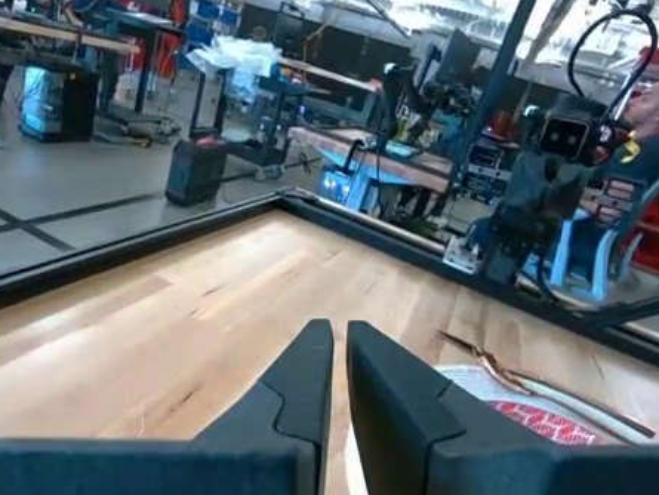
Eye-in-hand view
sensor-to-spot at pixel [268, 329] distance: 0.44 meters
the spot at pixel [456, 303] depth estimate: 0.66 meters
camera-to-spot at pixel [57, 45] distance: 3.31 meters
